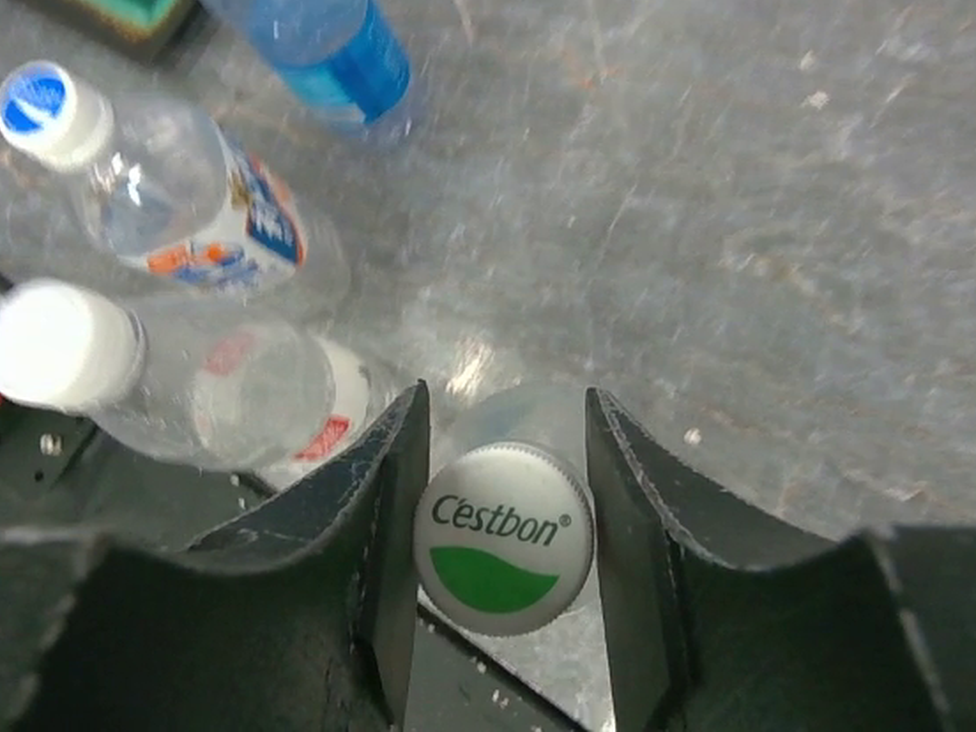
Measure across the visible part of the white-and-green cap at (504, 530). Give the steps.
Physical span ~ 3.1 cm
Opposite edges: (504, 442), (504, 635)
Span in pixels = 635 - 442 = 193 px
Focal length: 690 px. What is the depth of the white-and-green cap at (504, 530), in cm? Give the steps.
Distance from the camera = focal length * physical span / span in pixels = 690 * 3.1 / 193 = 11.1 cm
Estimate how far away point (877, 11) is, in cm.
39.6
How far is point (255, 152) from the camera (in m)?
0.44
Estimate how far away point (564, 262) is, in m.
0.39
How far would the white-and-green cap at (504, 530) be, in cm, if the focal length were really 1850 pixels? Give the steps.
Distance from the camera = focal length * physical span / span in pixels = 1850 * 3.1 / 193 = 29.7 cm
